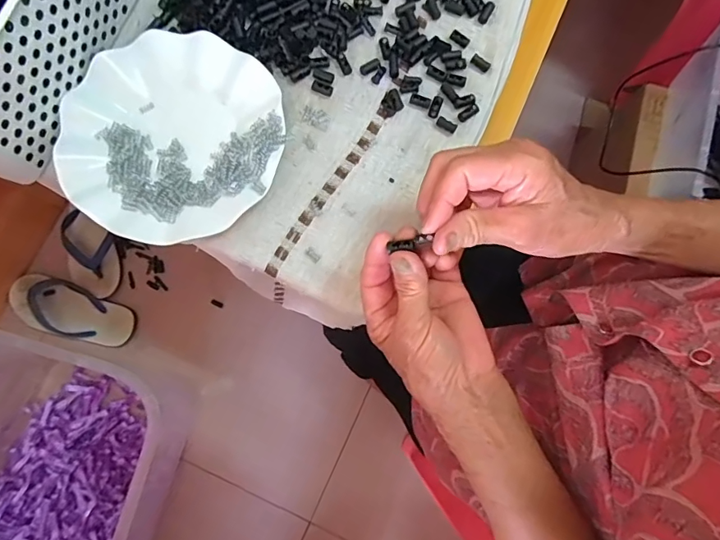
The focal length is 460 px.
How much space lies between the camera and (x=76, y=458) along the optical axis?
30.54 inches

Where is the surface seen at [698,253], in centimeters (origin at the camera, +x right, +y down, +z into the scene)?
(23.7, -1.2, 32.3)

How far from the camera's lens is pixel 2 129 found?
1.113ft

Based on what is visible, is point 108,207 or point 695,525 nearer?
point 695,525

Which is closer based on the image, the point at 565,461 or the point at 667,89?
the point at 565,461

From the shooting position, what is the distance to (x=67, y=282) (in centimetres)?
84.0

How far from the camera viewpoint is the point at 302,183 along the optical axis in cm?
40.2

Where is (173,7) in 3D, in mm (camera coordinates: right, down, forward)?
(-167, -235, 413)

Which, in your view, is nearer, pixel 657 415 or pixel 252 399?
pixel 657 415

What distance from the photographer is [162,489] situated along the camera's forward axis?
77.6cm

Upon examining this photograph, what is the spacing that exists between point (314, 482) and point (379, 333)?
1.981 feet

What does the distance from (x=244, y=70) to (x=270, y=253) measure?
16.0 centimetres

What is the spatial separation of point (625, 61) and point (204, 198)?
91.1 centimetres

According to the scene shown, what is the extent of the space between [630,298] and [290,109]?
32.2 centimetres

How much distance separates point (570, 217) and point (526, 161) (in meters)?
0.05

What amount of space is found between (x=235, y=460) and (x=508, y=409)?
0.66 meters

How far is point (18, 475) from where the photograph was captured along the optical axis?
0.77 metres

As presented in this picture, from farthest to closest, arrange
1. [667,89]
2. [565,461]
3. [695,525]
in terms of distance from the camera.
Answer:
[667,89] → [565,461] → [695,525]

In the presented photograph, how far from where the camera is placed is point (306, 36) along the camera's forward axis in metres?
0.41

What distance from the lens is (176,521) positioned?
2.531 feet

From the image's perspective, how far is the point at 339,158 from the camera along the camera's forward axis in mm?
405

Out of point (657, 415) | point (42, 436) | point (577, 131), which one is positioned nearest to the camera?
point (657, 415)

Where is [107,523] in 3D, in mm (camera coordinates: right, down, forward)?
(-411, 413, 750)
